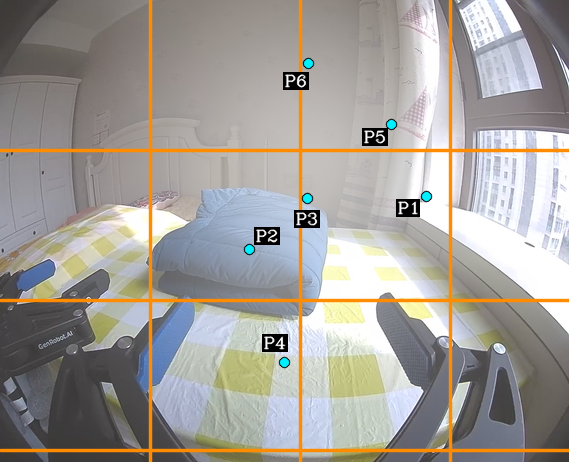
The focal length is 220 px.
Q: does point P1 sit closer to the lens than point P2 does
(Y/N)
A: N
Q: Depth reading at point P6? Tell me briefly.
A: Depth: 1050 mm.
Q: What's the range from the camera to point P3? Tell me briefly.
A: 1344 mm or so.
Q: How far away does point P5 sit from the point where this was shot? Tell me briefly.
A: Point P5 sits about 556 mm away.
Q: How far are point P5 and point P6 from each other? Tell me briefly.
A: About 903 mm, straight-line.
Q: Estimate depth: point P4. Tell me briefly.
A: Depth: 210 mm.
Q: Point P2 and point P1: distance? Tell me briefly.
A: The distance is about 859 mm.
